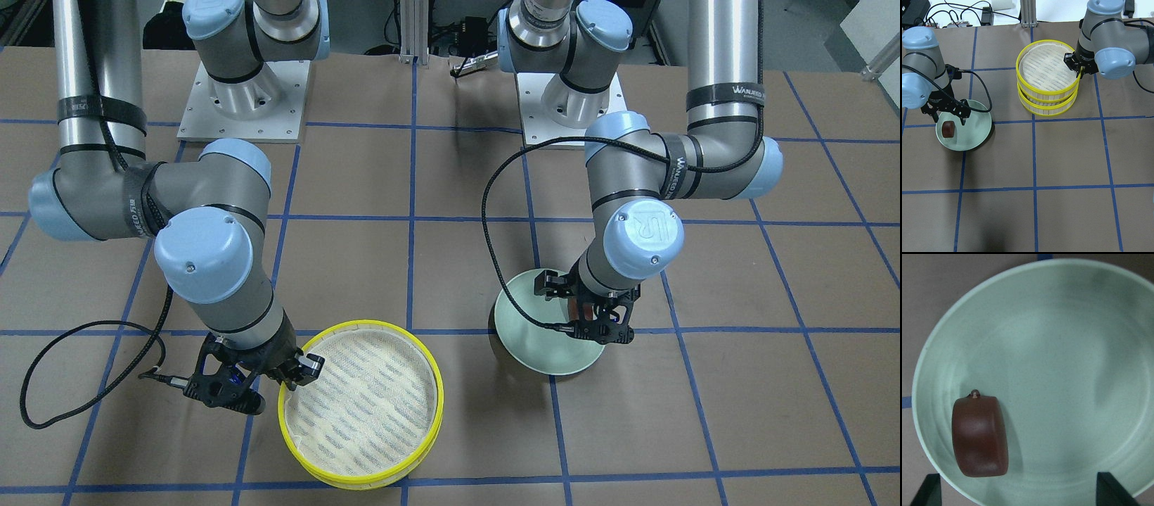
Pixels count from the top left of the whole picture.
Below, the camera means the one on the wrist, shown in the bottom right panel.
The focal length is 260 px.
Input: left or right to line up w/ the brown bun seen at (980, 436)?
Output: left
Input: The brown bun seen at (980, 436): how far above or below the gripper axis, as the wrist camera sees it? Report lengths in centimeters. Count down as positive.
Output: -2.4
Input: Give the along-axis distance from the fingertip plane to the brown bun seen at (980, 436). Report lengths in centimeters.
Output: 1.1
